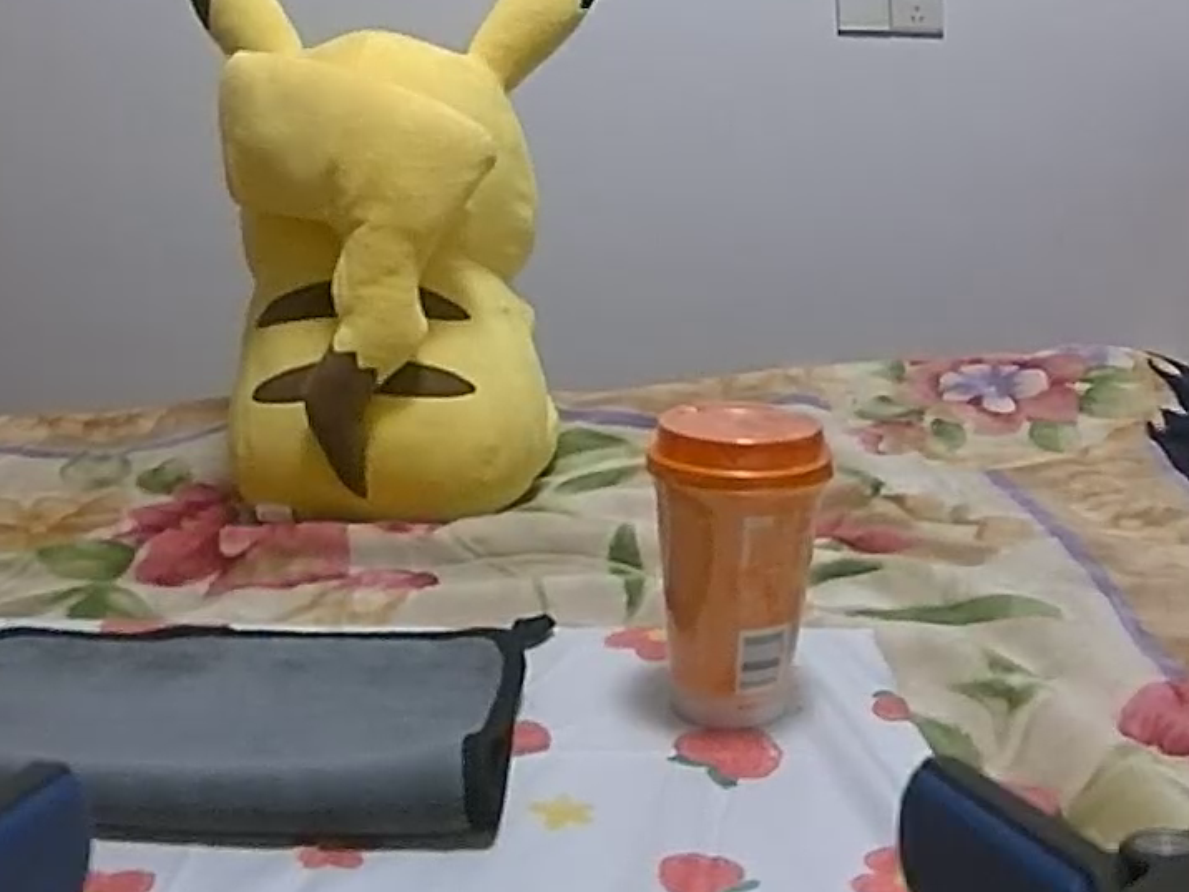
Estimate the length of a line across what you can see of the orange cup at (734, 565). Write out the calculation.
Physical size ≈ 6.3 cm
Opposite edges: (663, 565), (807, 565)
Size in pixels = 807 - 663 = 144 px
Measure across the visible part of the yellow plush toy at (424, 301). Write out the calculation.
Physical size ≈ 35.2 cm
Opposite edges: (405, 37), (441, 519)
Size in pixels = sqrt((441 - 405)^2 + (519 - 37)^2) = 483 px
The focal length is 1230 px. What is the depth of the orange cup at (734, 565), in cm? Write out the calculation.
Depth = focal length * physical size / size in pixels = 1230 * 6.3 / 144 = 53.8 cm
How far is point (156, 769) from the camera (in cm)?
47.5
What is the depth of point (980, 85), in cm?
173.2
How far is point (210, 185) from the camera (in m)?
1.830
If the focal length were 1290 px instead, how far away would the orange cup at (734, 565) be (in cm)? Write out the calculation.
Depth = focal length * physical size / size in pixels = 1290 * 6.3 / 144 = 56.4 cm
